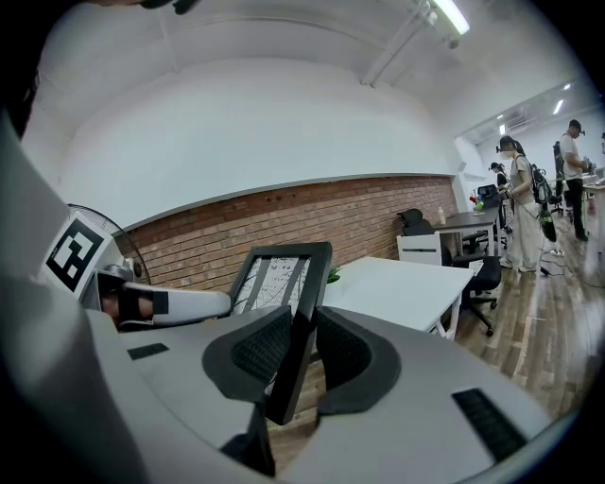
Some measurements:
[request] Is it the spot at (x=301, y=205) or the spot at (x=393, y=128) that's farther from the camera?
[reply] spot at (x=393, y=128)
[request] Is it the spot at (x=215, y=183) or the spot at (x=336, y=266) that's farther from the camera?
[reply] spot at (x=336, y=266)
[request] Is it the spot at (x=190, y=154) or the spot at (x=381, y=308) that's farther from the camera?
[reply] spot at (x=190, y=154)
[request] From the camera, how far is the spot at (x=209, y=182) (cm)? Digits only.
[reply] 77.5
[request] How long would a straight line from the spot at (x=215, y=183) to the spot at (x=209, y=182) be (cm)? Digits only.
[reply] 3.9
[request] How much distance lies between the spot at (x=393, y=128) and the spot at (x=336, y=266), point to point (cm)? Digits only.
[reply] 171.4
